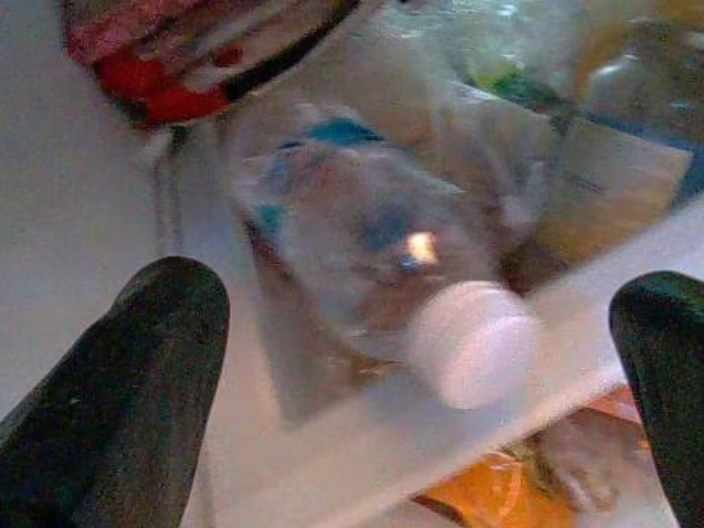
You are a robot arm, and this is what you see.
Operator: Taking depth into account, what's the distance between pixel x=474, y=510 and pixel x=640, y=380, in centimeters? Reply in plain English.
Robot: My estimate is 20.9 cm.
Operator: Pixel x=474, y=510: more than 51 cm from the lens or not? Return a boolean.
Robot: False
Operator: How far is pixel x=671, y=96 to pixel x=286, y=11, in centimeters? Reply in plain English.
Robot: Approximately 18.1 cm.
